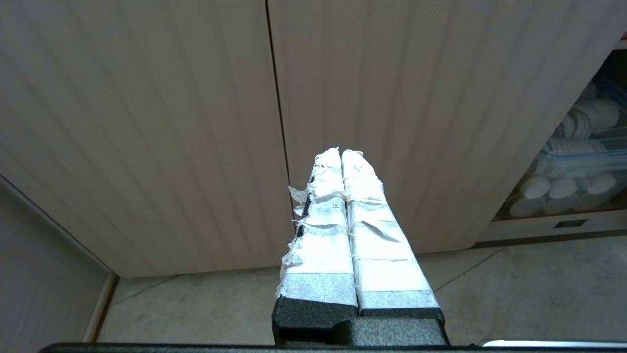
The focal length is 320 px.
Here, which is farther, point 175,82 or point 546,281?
point 546,281

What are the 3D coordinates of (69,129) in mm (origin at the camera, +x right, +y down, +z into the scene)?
(-312, -65, 403)

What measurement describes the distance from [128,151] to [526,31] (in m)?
0.52

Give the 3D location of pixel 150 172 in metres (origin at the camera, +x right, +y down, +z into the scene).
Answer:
(-0.243, -0.011, 0.472)

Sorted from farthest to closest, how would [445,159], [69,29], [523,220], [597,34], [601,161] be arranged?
[523,220] → [601,161] → [445,159] → [597,34] → [69,29]

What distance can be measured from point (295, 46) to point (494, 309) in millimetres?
722

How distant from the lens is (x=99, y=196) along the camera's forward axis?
50.7cm

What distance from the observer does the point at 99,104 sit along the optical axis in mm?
378

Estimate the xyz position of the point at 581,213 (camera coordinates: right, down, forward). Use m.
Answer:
(0.624, 0.078, 0.738)

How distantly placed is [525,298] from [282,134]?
2.291 feet

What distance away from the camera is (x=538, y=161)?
63.2 centimetres

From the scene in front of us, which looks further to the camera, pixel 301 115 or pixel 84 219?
pixel 84 219

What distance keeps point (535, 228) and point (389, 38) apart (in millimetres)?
671

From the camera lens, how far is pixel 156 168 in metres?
0.47

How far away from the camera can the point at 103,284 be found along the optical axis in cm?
73.4

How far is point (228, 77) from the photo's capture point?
14.33 inches

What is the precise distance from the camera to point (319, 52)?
0.35 m

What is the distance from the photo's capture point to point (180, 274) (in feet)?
2.57

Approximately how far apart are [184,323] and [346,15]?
702mm

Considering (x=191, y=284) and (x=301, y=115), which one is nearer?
(x=301, y=115)

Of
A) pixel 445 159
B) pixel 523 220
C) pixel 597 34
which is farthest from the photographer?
pixel 523 220

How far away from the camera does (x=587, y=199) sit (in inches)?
28.86

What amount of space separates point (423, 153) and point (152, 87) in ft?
1.26
